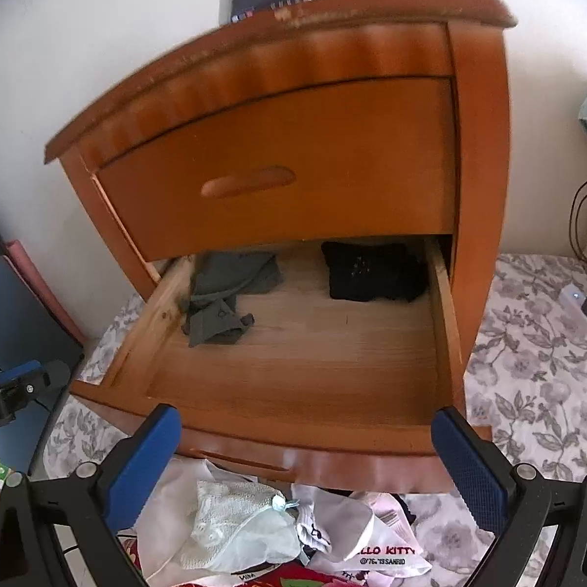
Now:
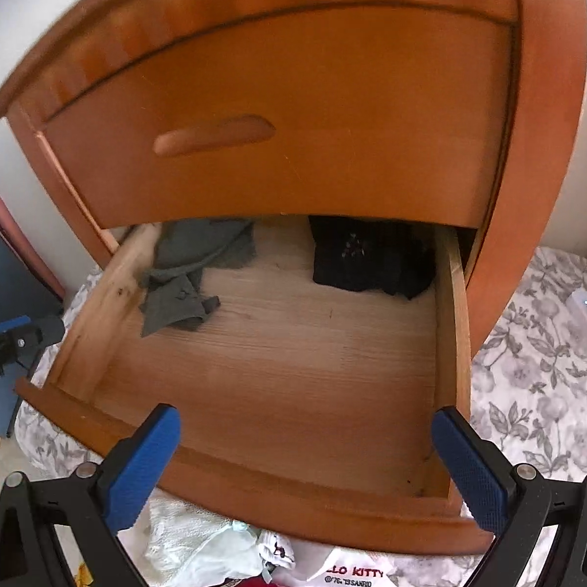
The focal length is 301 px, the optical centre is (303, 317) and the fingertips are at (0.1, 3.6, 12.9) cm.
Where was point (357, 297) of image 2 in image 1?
[366, 305]
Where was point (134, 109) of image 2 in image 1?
[185, 160]
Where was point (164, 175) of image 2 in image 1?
[207, 213]
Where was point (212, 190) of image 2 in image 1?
[248, 224]
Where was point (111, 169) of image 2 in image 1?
[160, 209]
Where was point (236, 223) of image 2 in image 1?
[262, 256]
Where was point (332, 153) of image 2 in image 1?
[337, 190]
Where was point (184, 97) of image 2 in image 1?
[226, 152]
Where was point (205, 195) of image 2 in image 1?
[242, 229]
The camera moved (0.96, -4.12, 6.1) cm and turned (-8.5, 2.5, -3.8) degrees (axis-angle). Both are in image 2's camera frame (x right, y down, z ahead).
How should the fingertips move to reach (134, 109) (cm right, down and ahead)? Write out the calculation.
In image 1: (185, 160)
Lens distortion: too large to triangulate
Depth ~ 15.2 cm
Right of the camera ~ -12.2 cm
Down from the camera ~ -15.1 cm
Offset = (right, down, depth) - fingertips = (-12.2, -15.1, 15.2) - (0.1, 3.6, 12.9) = (-12.3, -18.7, 2.3) cm
Between the fingers? no
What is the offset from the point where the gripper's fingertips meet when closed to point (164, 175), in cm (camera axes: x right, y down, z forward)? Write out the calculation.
In image 1: (207, 213)
Lens distortion: too large to triangulate
Depth ~ 20.5 cm
Right of the camera ~ -11.3 cm
Down from the camera ~ -11.6 cm
Offset = (right, down, depth) - fingertips = (-11.3, -11.6, 20.5) - (0.1, 3.6, 12.9) = (-11.4, -15.2, 7.6) cm
Between the fingers? no
